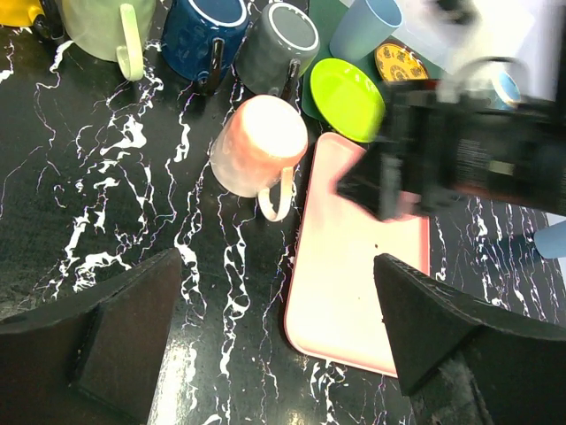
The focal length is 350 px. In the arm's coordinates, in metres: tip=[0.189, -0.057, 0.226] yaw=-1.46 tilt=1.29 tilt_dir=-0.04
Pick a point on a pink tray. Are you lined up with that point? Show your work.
Pink tray: pixel (332, 314)
Going straight down, the gripper lands at: (172, 312)
Gap right in the picture: about 0.187 m
Gap up in the picture: about 0.008 m
Picture right, in the arm's axes = (cos(yaw), sin(yaw)) = (cos(-1.46), sin(-1.46)) = (0.111, -0.994)
Picture up, in the arm's axes = (-sin(yaw), cos(yaw)) = (0.994, 0.111)
Move = gap right * picture right + gap up * picture up = 0.187 * (0.111, -0.994) + 0.008 * (0.994, 0.111) = (0.029, -0.185) m
Goal = tip + move = (0.189, -0.057) + (0.029, -0.185) = (0.218, -0.242) m
Length of the move = sqrt(0.029^2 + (-0.185)^2) = 0.187 m
Lined up (within 0.02 m)? 0.187 >= 0.02, so no
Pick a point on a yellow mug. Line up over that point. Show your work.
Yellow mug: pixel (38, 13)
Going straight down, the gripper lands at: (172, 312)
Gap right in the picture: about -0.171 m
Gap up in the picture: about 0.273 m
Picture right, in the arm's axes = (cos(yaw), sin(yaw)) = (cos(-1.46), sin(-1.46)) = (0.111, -0.994)
Picture up, in the arm's axes = (-sin(yaw), cos(yaw)) = (0.994, 0.111)
Move = gap right * picture right + gap up * picture up = -0.171 * (0.111, -0.994) + 0.273 * (0.994, 0.111) = (0.252, 0.200) m
Goal = tip + move = (0.189, -0.057) + (0.252, 0.200) = (0.441, 0.143) m
Length of the move = sqrt(0.252^2 + 0.200^2) = 0.322 m
Lined up before moving (within 0.02 m)? 0.322 >= 0.02, so no
